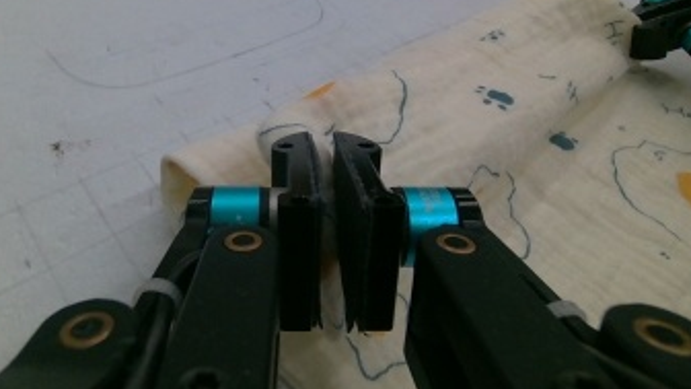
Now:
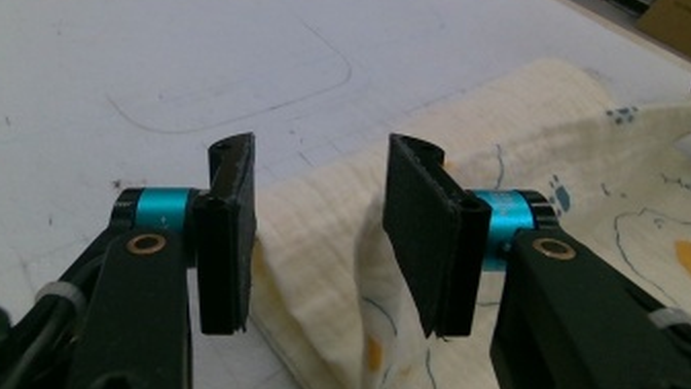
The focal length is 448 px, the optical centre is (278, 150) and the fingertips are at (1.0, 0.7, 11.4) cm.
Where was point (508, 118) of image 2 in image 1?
[497, 49]
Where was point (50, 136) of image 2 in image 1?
out of view
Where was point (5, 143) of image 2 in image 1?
out of view
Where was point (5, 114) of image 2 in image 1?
out of view
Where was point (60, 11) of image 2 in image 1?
out of view
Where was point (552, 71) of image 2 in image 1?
[544, 0]
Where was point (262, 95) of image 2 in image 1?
[224, 42]
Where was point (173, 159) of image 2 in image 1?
[122, 115]
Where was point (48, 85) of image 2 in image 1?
out of view
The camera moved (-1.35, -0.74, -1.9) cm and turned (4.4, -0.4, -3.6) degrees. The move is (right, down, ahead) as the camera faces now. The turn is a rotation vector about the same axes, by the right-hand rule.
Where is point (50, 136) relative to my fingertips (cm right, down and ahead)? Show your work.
Same point in image 1: out of view, so can't triangulate
Estimated depth ≈ 18.4 cm
Right of the camera = (x - centre x) · depth / focal length = (50 - 278) · 18.4 / 448 = -9.4 cm
Down from the camera = (y - centre y) · depth / focal length = (136 - 150) · 18.4 / 448 = -0.6 cm
Offset = (right, down, depth) - fingertips = (-9.4, -0.6, 18.4) - (1.0, 0.7, 11.4) = (-10.4, -1.3, 7.0) cm
Would the fingertips close on that exact spot? no
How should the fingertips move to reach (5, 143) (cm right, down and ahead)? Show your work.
Same point in image 1: out of view, so can't triangulate
Estimated depth ≈ 17.7 cm
Right of the camera = (x - centre x) · depth / focal length = (5 - 278) · 17.7 / 448 = -10.8 cm
Down from the camera = (y - centre y) · depth / focal length = (143 - 150) · 17.7 / 448 = -0.3 cm
Offset = (right, down, depth) - fingertips = (-10.8, -0.3, 17.7) - (1.0, 0.7, 11.4) = (-11.8, -1.0, 6.3) cm
Would the fingertips close on that exact spot? no
